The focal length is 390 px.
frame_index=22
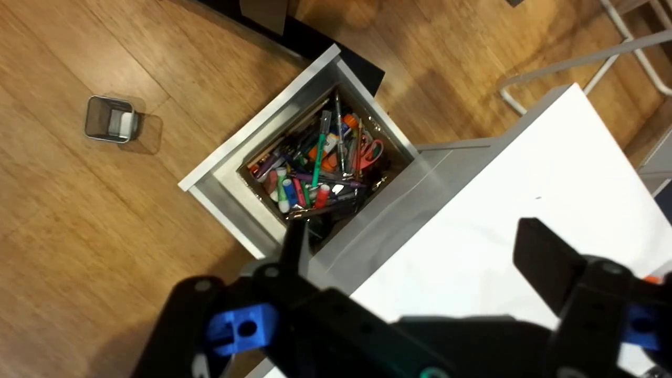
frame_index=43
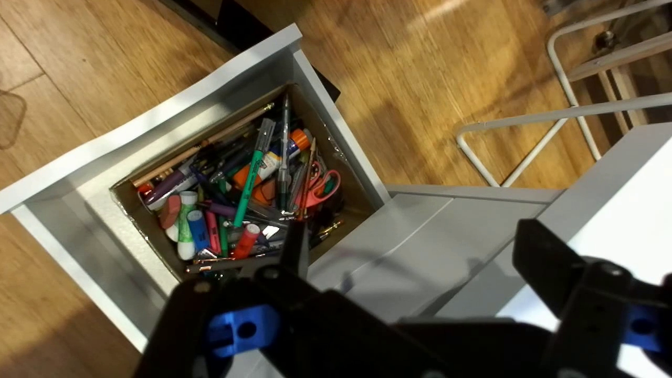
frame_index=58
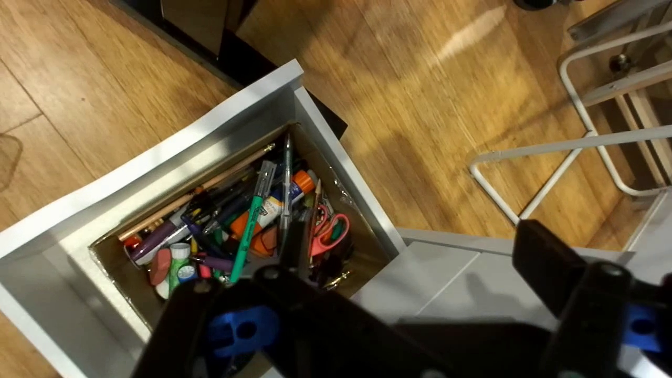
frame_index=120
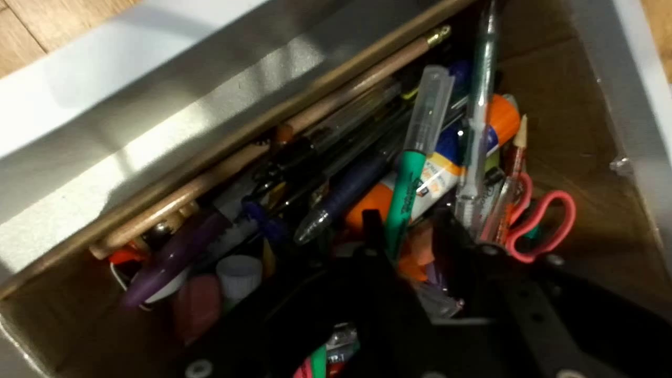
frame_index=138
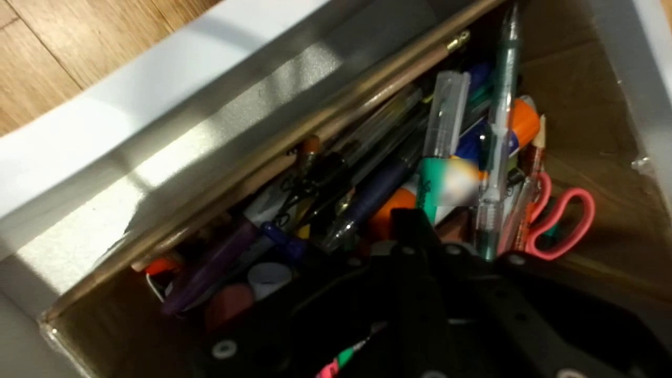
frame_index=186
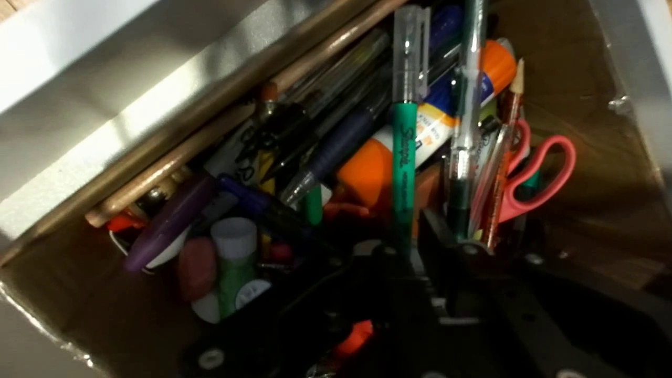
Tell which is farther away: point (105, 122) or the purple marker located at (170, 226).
point (105, 122)
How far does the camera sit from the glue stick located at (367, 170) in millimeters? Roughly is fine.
183 mm
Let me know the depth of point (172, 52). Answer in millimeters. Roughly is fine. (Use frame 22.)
1023 mm
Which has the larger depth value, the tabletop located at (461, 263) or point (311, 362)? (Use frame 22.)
the tabletop located at (461, 263)
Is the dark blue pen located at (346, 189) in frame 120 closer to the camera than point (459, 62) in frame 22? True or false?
true
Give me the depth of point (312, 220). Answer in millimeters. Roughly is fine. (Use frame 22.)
681 mm
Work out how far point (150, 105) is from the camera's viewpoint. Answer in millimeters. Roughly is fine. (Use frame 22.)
1021 mm
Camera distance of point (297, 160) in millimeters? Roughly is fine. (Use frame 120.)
153 mm
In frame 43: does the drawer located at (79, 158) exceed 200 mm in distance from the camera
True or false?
true
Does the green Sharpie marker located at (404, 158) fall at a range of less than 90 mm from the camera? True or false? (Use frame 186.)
false
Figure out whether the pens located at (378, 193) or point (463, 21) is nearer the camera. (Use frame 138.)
point (463, 21)
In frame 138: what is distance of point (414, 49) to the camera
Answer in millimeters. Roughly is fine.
140 mm
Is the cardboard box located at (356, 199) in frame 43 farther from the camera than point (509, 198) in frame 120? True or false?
true
